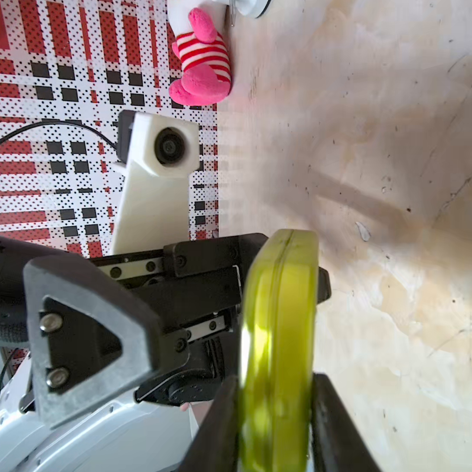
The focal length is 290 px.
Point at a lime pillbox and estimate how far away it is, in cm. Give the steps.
Pixel: (279, 339)
Edges: (239, 355), (313, 362)
Size in pixels = √((313 - 239)² + (362 - 355)²) = 74 px
Physical size ≈ 2.1 cm
Depth = focal length · physical size / size in pixels = 290 · 2.1 / 74 = 8.2 cm
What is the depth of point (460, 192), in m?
0.14
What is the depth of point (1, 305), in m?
0.18
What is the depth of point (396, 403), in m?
0.19
